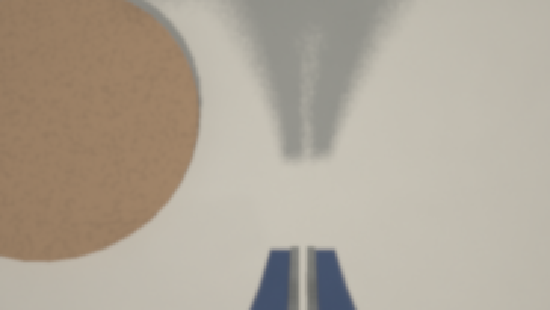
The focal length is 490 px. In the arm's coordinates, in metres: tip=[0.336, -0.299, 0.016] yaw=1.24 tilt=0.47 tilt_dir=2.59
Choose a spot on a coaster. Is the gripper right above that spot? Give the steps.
Coaster: at (52, 124)
Where the gripper would land: (290, 254)
Error right in the image ≈ -0.080 m
Error up in the image ≈ 0.042 m
Image right, in the arm's axes = (cos(yaw), sin(yaw)) = (cos(1.24), sin(1.24)) = (0.325, 0.946)
Image up, in the arm's axes = (-sin(yaw), cos(yaw)) = (-0.946, 0.325)
Move = error right × image right + error up × image up = -0.080 × (0.325, 0.946) + 0.042 × (-0.946, 0.325) = (-0.066, -0.062) m
Goal = tip + move = (0.336, -0.299) + (-0.066, -0.062) = (0.270, -0.361) m
Distance to move = √((-0.066)² + (-0.062)²) = 0.091 m
Lined up (within 0.02 m)? 0.091 ≥ 0.02, so no
